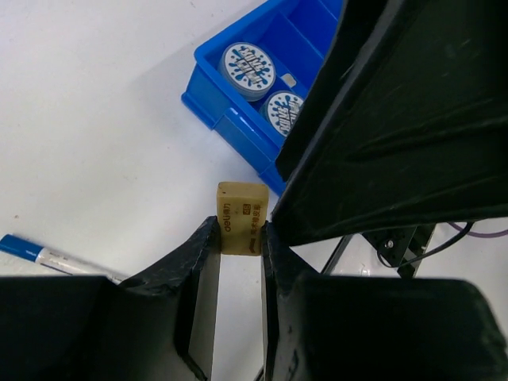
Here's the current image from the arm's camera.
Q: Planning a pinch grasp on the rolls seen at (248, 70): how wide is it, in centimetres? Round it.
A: approximately 6 cm
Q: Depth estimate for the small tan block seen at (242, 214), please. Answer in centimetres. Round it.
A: approximately 13 cm
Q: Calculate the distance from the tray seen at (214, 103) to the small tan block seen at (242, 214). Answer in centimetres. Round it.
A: approximately 24 cm
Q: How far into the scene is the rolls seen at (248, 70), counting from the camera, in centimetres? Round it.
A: approximately 34 cm
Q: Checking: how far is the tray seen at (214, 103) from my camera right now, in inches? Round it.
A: approximately 13 in
